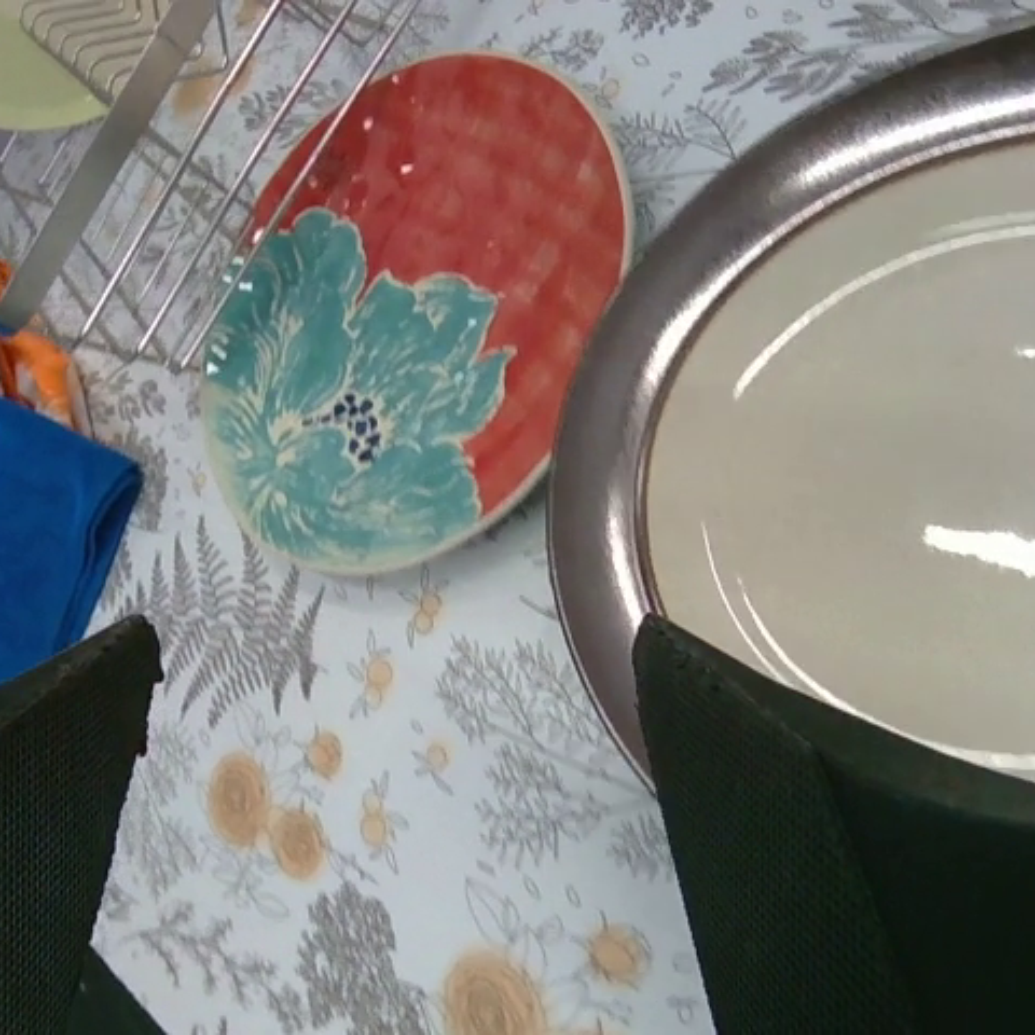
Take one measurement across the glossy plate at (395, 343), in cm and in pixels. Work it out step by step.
Real span ≈ 20.6 cm
Edges: (287, 555), (563, 82)
Span in the image = √((563 − 287)² + (555 − 82)²) = 548 px
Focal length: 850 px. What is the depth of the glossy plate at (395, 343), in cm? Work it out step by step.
Distance from the camera = focal length × real span / span in the image = 850 × 20.6 / 548 = 32.0 cm
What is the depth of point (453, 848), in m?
0.308
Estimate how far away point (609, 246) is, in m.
0.281
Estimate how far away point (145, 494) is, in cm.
46.4
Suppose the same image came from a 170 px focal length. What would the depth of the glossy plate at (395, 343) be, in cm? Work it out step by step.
Distance from the camera = focal length × real span / span in the image = 170 × 20.6 / 548 = 6.4 cm
